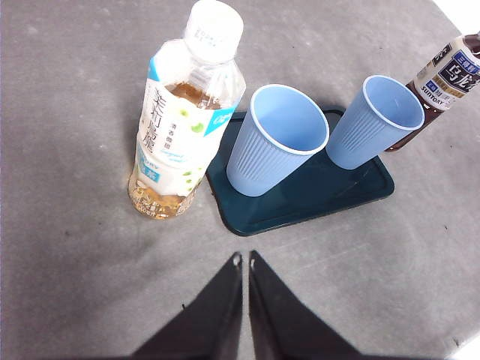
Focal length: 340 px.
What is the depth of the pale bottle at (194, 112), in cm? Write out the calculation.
Actual size ≈ 5.8 cm
Edge pixels: (145, 90), (226, 127)
Size in the image = sqrt((226 - 145)^2 + (127 - 90)^2) = 89 px
Distance = focal length * actual size / size in the image = 340 * 5.8 / 89 = 22.2 cm
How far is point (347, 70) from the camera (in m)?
0.59
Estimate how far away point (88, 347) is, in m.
0.27
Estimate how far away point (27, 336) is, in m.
0.26
